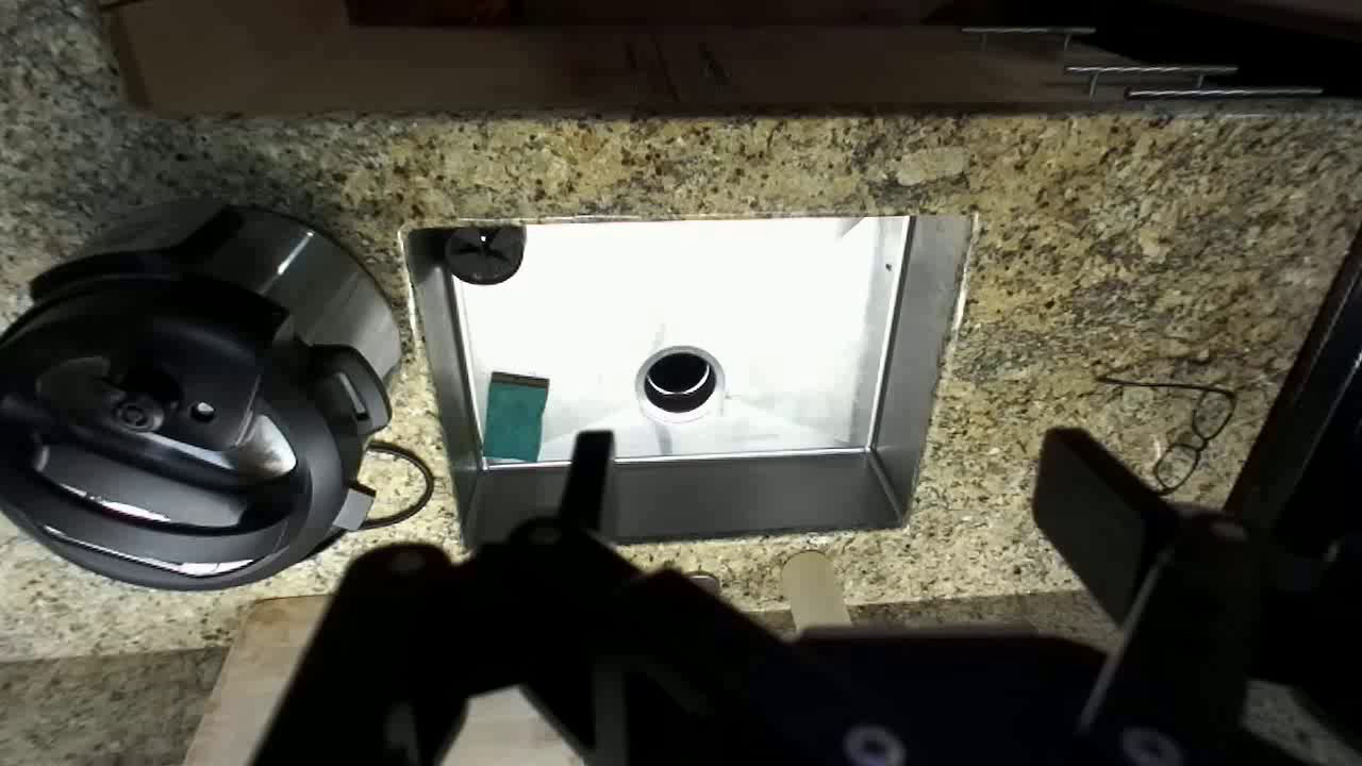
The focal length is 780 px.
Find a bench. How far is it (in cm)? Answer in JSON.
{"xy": [1117, 266], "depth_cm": 75.5}
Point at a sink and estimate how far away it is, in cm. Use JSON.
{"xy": [767, 494], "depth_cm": 97.9}
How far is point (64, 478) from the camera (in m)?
0.454
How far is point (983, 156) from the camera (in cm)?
68.0
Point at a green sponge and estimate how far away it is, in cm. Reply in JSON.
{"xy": [517, 417], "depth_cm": 91.9}
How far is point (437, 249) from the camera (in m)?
0.752
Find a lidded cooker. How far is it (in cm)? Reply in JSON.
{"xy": [160, 425], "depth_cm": 44.0}
